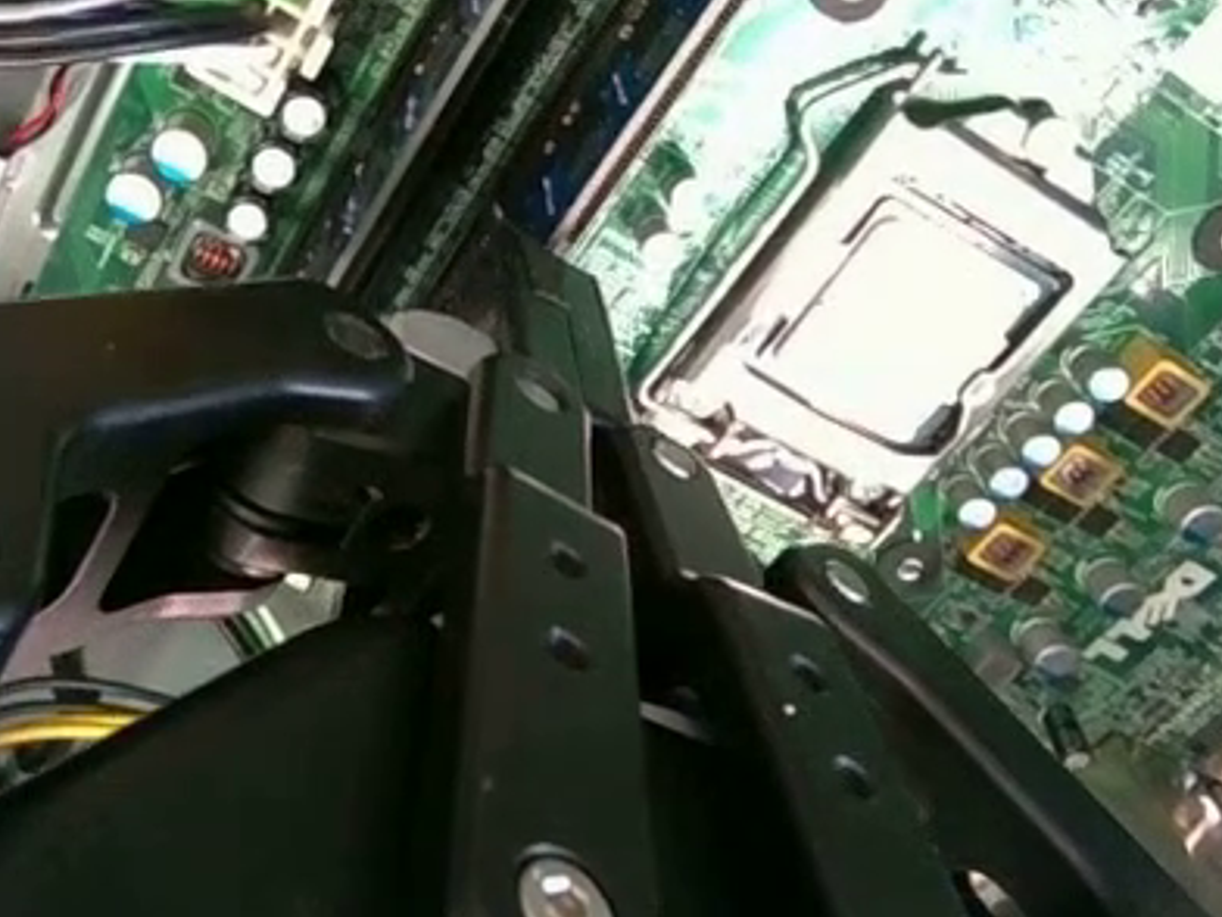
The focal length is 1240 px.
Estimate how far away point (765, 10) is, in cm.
16.8
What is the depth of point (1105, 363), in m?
0.192
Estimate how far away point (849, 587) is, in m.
0.123
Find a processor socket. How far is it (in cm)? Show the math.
Location: (858, 344)
Edges: (755, 484), (1013, 159)
Apparent size = sqrt((1013 - 755)**2 + (484 - 159)**2) = 415 px
Physical size ~ 6.4 cm
Distance = focal length * physical size / apparent size = 1240 * 6.4 / 415 = 19.1 cm
